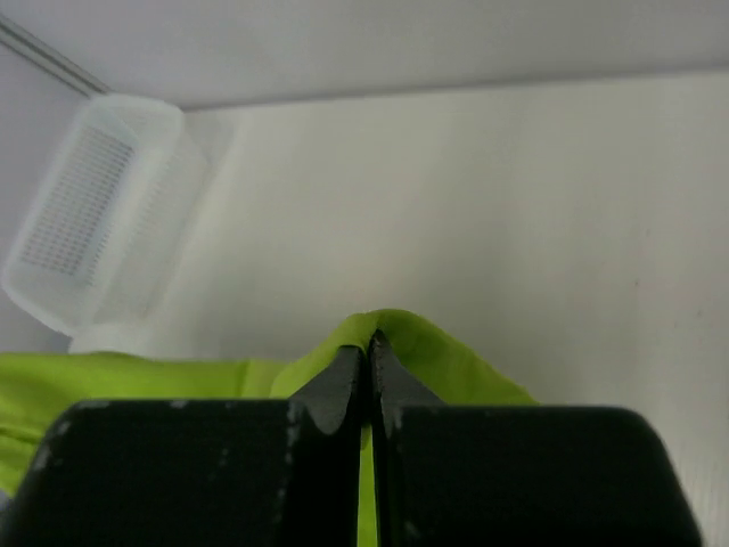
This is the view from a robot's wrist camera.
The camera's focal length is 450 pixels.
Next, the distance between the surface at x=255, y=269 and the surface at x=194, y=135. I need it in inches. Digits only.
12.2

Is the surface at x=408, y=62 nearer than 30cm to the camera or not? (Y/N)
N.

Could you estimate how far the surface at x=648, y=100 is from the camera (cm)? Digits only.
46.0

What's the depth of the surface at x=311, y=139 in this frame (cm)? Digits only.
63.5

